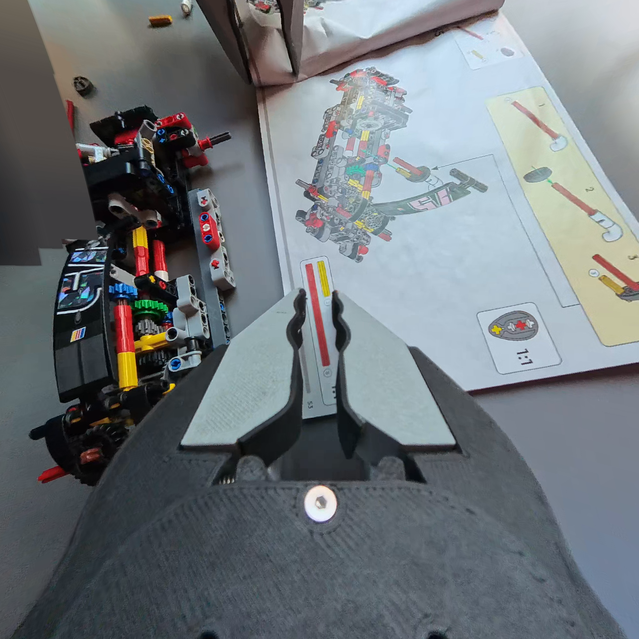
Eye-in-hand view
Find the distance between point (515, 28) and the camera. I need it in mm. Around 196mm.
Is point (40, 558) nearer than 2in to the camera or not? No
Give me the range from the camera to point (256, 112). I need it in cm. Roughly 21.3cm from the viewpoint.
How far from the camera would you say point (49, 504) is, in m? Estimated at 0.150m.
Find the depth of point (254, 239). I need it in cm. Depth: 18.1cm.
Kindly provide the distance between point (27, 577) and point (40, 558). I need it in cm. ~1.0cm
